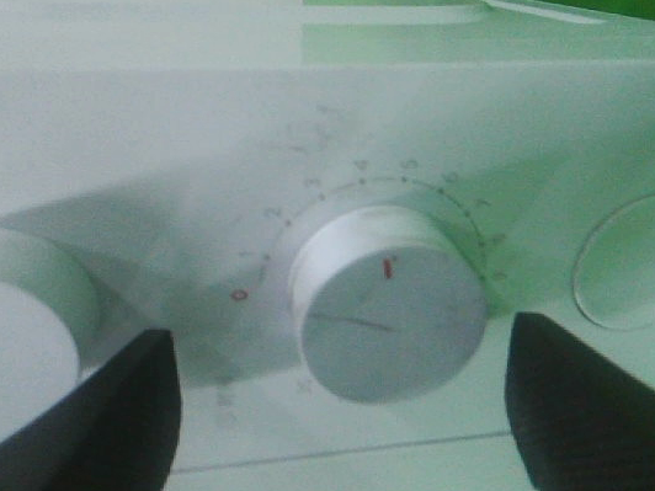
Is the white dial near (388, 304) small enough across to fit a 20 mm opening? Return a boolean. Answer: False
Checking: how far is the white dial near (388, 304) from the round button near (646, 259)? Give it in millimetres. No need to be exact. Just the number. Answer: 60
